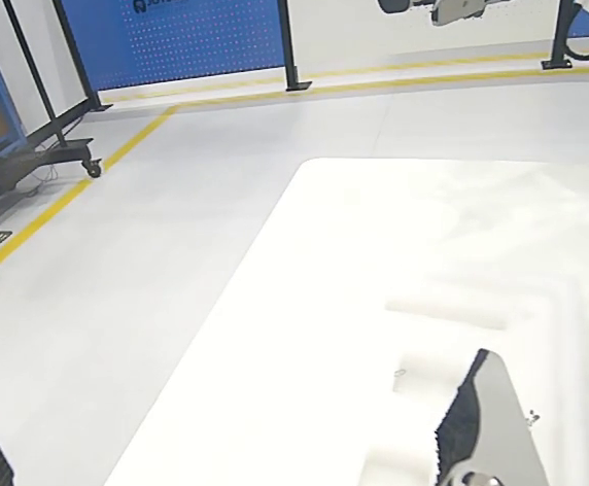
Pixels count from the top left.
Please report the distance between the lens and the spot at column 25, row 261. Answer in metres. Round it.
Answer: 1.9 meters
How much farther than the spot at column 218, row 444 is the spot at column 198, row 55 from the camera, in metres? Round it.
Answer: 3.1 meters
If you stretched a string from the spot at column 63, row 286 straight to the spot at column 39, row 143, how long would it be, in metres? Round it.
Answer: 1.8 meters
